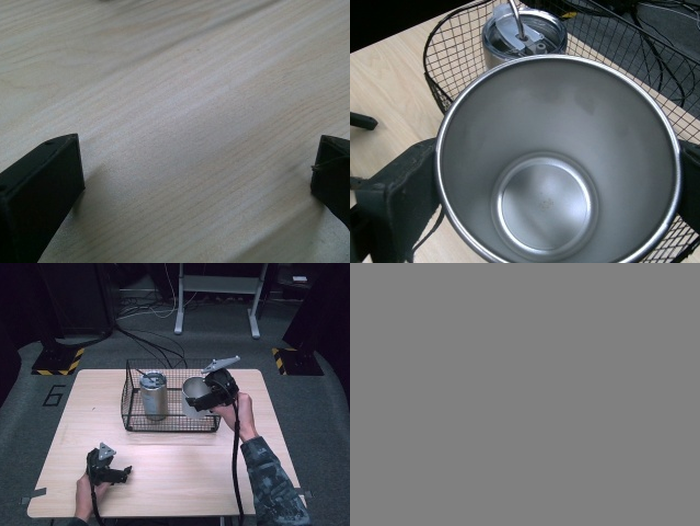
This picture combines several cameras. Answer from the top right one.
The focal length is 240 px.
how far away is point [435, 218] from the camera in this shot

12.2 in

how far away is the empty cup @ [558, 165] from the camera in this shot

5.0 in

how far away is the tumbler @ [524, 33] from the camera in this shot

9.4 in

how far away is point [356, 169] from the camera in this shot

13.5 in

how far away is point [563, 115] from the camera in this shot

4.5 in

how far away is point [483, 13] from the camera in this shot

21.9 in

